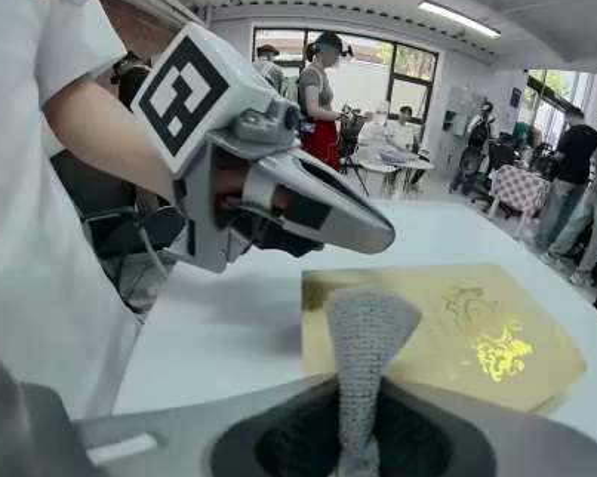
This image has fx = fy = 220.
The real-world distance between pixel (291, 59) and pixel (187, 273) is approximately 4.725 m.
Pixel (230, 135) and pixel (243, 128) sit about 0.009 m from each other.
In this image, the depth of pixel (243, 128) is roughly 0.129 m.
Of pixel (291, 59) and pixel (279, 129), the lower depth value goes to pixel (279, 129).
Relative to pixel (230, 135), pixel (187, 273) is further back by 0.189 m.
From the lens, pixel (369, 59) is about 3.534 m away.
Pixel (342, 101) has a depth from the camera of 3.982 m.
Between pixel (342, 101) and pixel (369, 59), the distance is 0.958 m.
